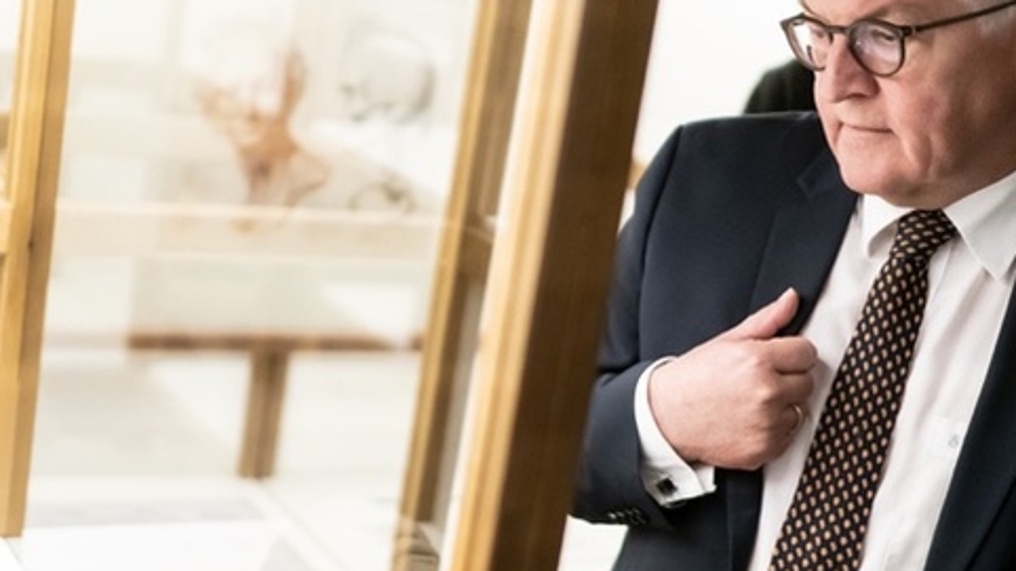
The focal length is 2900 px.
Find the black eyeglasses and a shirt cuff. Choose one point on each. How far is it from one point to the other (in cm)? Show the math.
Black eyeglasses: pixel (869, 38), depth ~ 240.2 cm
Shirt cuff: pixel (665, 456), depth ~ 247.9 cm
Difference in the image plane ~ 38.3 cm
Depth difference = 247.9 - 240.2 = 7.7 cm
Total distance = sqrt(difference in the image plane**2 + depth difference**2) = sqrt(38.3**2 + 7.7**2) = 39.1 cm
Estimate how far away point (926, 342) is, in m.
2.483
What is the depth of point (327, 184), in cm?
212.0
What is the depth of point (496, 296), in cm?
212.0
